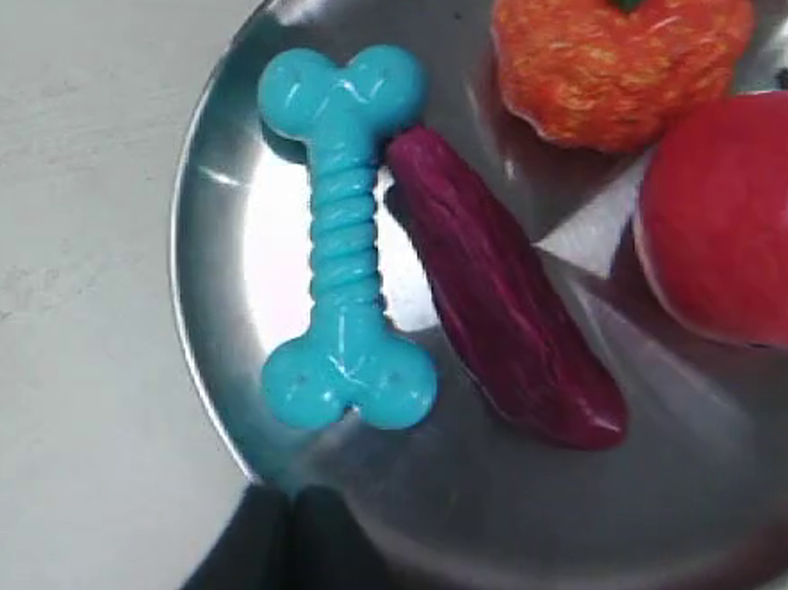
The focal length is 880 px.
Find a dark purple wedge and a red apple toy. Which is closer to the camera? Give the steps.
Dark purple wedge: pixel (505, 296), depth ≈ 28.1 cm
Red apple toy: pixel (746, 214), depth ≈ 24.5 cm
Depths: 24.5 < 28.1
Closer: red apple toy
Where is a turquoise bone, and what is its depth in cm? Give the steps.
Location: (346, 239)
Opposite edges: (337, 66), (350, 408)
Size in pixels = sqrt((350 - 337)^2 + (408 - 66)^2) = 342 px
Actual size ≈ 11.9 cm
Distance from the camera = focal length * actual size / size in pixels = 880 * 11.9 / 342 = 30.6 cm
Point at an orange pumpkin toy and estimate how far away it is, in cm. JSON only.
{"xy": [623, 27], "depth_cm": 27.4}
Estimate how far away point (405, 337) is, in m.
0.299
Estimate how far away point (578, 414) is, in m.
0.279
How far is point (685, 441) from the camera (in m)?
0.299
